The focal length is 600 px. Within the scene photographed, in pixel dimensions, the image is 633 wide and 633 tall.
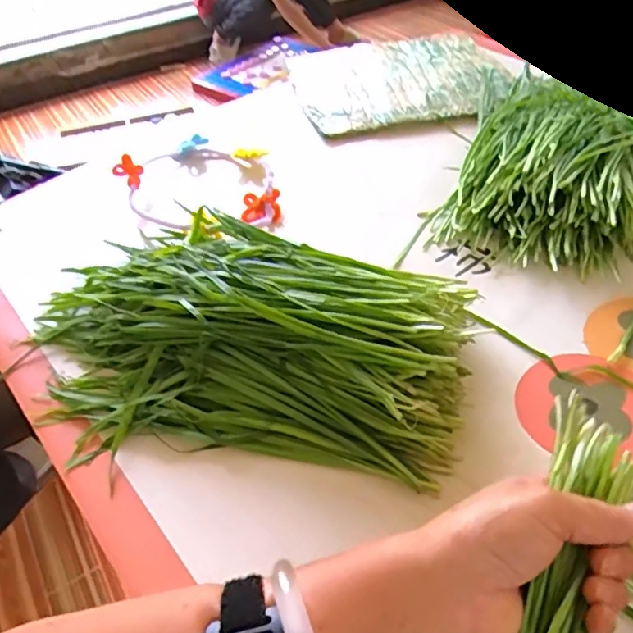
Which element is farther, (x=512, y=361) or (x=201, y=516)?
(x=512, y=361)

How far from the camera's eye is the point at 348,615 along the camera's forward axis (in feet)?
0.856

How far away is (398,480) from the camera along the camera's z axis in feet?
1.265

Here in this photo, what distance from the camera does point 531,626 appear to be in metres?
0.282

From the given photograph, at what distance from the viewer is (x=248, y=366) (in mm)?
431

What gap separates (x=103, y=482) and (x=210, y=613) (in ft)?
0.544

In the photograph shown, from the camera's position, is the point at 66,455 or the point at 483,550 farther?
the point at 66,455

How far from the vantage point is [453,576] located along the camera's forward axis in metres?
0.267

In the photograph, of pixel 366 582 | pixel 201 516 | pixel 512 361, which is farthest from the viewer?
pixel 512 361

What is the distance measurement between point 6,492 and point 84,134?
1752 millimetres

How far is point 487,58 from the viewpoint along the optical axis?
0.831 m

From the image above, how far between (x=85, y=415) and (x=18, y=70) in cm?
257.1

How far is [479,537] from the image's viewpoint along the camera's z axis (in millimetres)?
273

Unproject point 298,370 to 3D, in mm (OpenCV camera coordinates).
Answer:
(-12, 38, 420)

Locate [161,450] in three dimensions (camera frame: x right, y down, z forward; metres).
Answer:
(-0.108, 0.093, 0.415)

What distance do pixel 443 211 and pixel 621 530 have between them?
0.371 metres

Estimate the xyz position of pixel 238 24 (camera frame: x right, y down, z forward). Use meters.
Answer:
(-0.349, -1.303, 2.669)

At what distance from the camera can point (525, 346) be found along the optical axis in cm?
45.8

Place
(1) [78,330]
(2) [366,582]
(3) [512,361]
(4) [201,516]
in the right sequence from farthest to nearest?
(1) [78,330] → (3) [512,361] → (4) [201,516] → (2) [366,582]

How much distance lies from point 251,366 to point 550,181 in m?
0.318

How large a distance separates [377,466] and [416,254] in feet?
0.752

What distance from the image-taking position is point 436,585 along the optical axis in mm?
266

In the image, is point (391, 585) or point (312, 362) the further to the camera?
point (312, 362)
